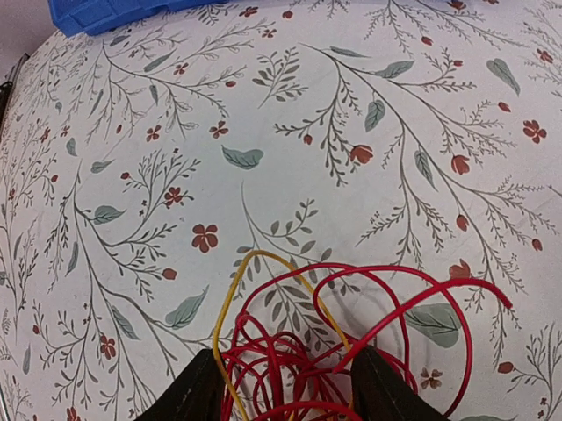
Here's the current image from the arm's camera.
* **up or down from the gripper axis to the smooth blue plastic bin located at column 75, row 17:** up
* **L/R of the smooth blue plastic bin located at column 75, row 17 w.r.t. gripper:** left
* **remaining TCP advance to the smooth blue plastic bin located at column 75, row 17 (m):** 0.258
